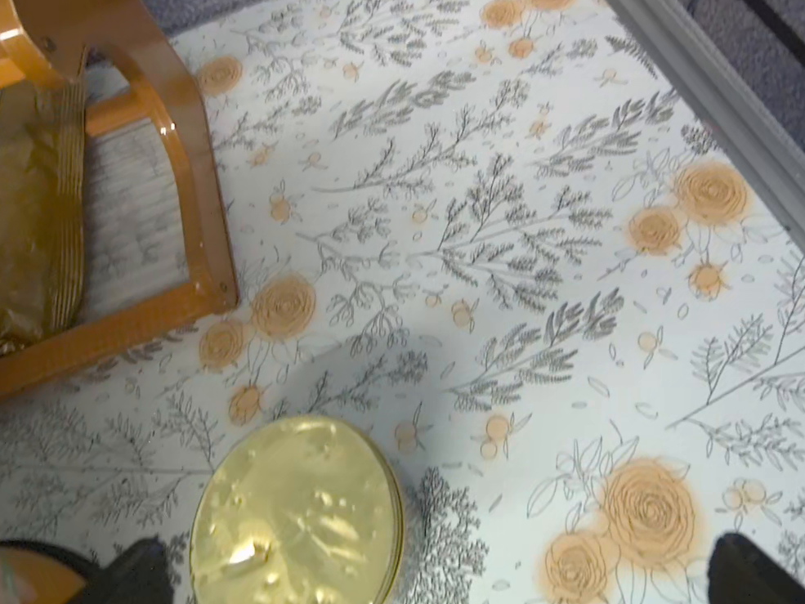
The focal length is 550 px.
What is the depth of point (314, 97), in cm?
40.5
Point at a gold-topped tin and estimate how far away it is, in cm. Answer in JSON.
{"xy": [294, 542], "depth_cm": 21.0}
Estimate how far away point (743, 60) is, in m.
0.407
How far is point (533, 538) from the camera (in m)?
0.256
